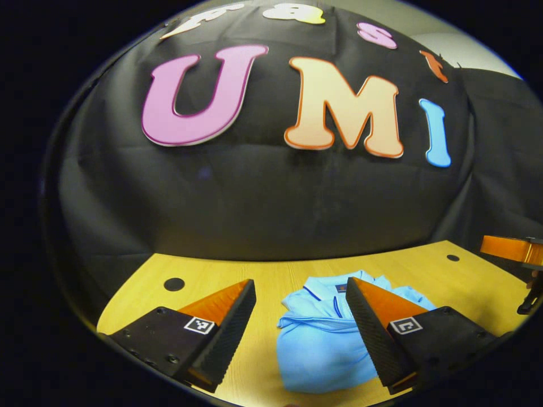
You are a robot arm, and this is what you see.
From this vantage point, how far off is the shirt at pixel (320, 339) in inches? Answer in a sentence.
Judging by eye, the shirt at pixel (320, 339) is 7.6 in from the camera.
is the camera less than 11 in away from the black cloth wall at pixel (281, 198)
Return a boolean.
False
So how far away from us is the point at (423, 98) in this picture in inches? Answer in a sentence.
The point at (423, 98) has a depth from the camera of 13.4 in.
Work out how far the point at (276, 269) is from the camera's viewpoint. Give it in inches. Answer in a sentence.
Relative to the camera, the point at (276, 269) sits at a depth of 15.9 in.
